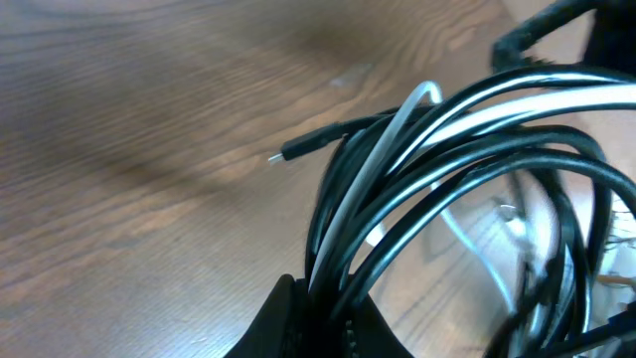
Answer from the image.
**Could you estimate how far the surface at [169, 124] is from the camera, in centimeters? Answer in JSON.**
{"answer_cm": 32.6}

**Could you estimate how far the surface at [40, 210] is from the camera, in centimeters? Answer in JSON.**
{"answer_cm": 26.2}

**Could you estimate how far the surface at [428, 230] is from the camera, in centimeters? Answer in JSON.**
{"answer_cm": 43.8}

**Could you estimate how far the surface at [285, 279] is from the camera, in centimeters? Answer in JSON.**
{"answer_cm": 8.8}

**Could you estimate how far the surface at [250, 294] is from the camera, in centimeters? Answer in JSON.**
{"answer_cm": 31.6}

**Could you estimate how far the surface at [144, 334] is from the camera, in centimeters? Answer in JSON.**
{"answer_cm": 27.0}

